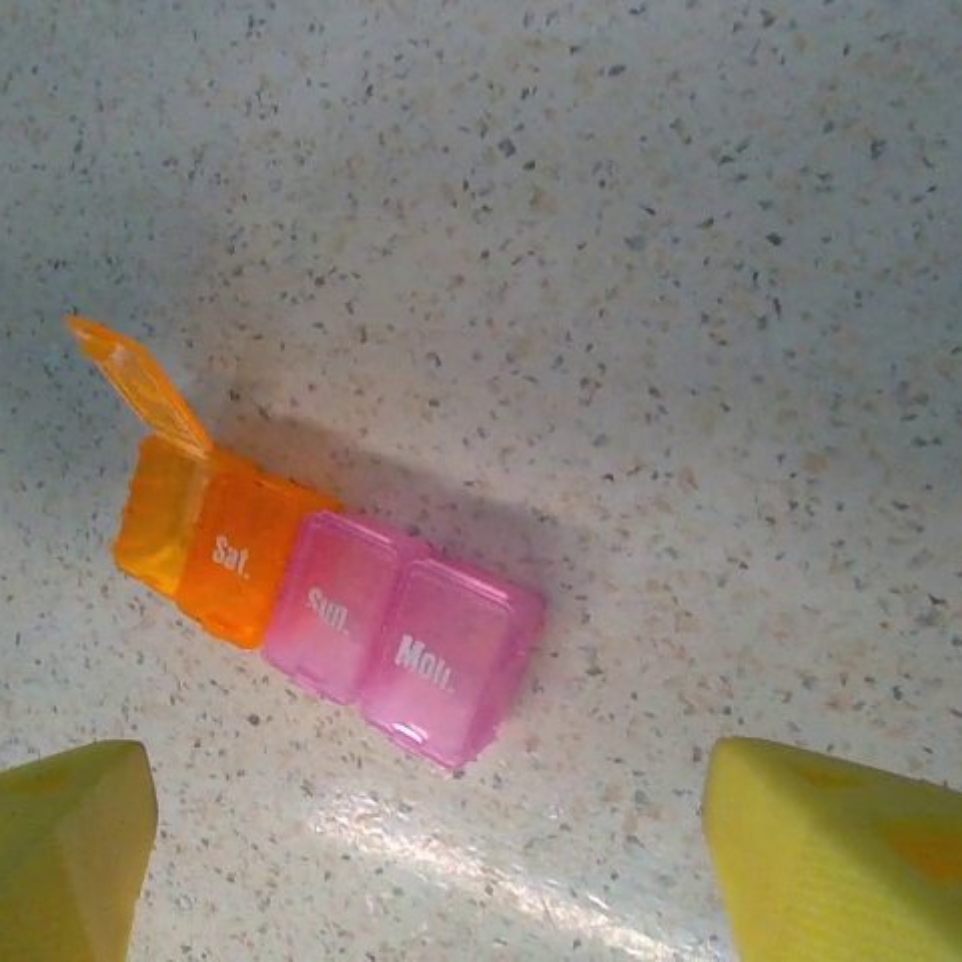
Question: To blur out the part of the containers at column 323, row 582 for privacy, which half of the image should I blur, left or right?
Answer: left

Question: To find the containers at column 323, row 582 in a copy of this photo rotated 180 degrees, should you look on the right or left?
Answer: right

